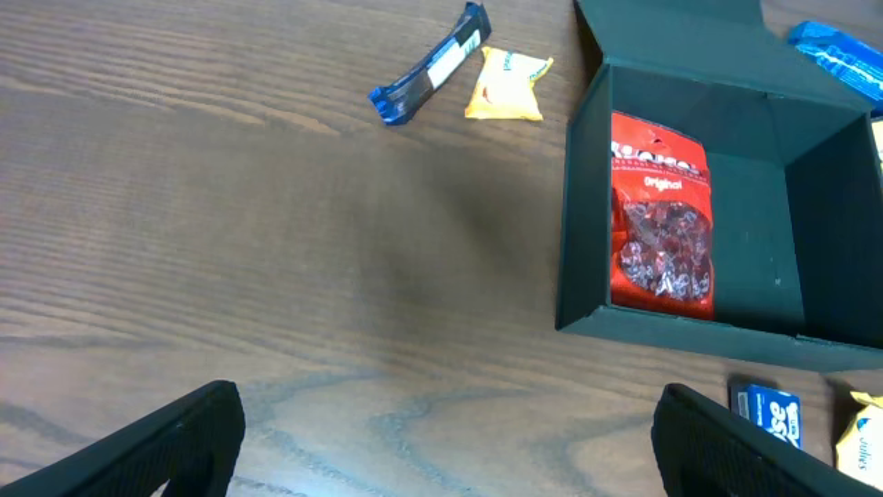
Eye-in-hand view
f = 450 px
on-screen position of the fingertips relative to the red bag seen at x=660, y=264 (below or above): below
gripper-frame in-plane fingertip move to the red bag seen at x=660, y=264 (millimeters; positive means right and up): (+147, -72)
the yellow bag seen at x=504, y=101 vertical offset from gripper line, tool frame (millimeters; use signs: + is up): +20
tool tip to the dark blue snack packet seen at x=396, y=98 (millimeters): 302
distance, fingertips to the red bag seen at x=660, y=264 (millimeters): 258
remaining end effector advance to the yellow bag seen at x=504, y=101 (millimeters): 309
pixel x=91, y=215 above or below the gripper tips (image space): above
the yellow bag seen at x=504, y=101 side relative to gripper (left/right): right
